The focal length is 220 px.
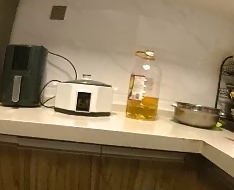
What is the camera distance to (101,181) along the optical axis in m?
0.697

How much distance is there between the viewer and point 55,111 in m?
0.975

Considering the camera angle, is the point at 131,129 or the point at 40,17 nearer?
the point at 131,129

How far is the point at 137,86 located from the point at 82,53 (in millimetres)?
401

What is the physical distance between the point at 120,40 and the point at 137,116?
0.472m

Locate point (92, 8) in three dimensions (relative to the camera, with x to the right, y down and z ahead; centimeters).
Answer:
(-15.9, -51.6, 122.8)

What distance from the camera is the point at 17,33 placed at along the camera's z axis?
1199mm

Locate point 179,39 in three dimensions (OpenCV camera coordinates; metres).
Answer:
(0.362, -0.346, 1.259)

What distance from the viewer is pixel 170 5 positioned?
1248 millimetres

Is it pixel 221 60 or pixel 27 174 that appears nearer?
pixel 27 174

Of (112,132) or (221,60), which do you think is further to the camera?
(221,60)

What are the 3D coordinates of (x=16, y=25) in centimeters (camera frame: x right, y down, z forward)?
(-62.1, -44.9, 119.8)

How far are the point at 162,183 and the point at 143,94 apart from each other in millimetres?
448

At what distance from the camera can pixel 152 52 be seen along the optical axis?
1064 millimetres

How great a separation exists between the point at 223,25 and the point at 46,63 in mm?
1101

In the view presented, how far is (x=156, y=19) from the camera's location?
1248mm

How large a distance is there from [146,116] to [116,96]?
26.2 centimetres

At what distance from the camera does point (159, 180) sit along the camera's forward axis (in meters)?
0.711

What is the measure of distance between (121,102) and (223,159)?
762mm

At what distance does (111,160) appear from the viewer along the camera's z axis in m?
0.699

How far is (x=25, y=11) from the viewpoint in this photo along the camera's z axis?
1201 millimetres
